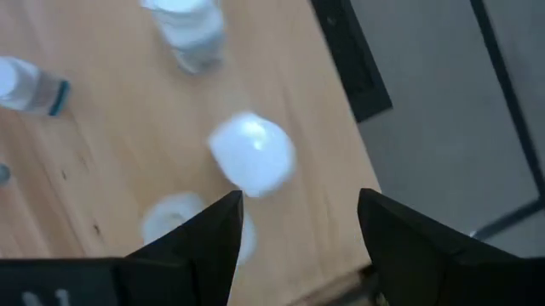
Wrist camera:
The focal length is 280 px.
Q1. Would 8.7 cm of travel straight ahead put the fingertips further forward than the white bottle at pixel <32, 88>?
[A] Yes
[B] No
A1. [B] No

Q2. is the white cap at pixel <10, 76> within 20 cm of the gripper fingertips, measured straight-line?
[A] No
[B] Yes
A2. [A] No

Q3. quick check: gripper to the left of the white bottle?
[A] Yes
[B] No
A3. [B] No

